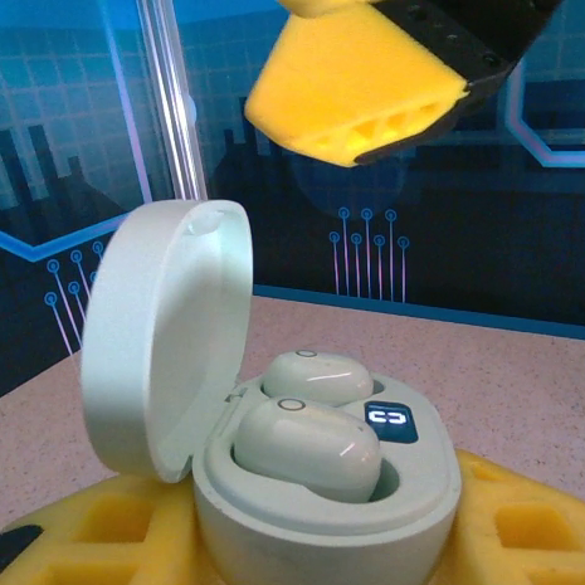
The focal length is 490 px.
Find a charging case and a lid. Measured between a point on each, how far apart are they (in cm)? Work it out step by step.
Charging case: at (328, 565), depth ~ 5.5 cm
Lid: at (145, 295), depth ~ 5.3 cm
Offset across the image ~ 3.6 cm
Depth offset = 5.5 - 5.3 = 0.2 cm
Total distance = sqrt(offset across the image**2 + depth offset**2) = sqrt(3.6**2 + 0.2**2) = 3.6 cm
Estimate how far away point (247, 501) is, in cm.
5.7
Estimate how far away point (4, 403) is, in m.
0.581
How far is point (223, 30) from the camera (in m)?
0.693
